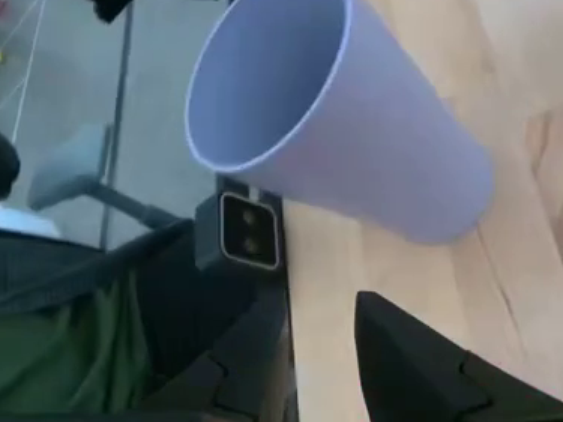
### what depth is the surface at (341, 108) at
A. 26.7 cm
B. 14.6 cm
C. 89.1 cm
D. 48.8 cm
B. 14.6 cm

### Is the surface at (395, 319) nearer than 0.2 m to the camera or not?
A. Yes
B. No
A. Yes

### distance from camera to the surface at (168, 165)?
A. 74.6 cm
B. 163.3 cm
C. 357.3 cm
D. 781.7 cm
B. 163.3 cm

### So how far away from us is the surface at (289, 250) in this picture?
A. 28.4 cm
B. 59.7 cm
A. 28.4 cm

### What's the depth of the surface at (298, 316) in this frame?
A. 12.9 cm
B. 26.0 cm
B. 26.0 cm

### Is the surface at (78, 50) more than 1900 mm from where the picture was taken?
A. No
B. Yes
B. Yes

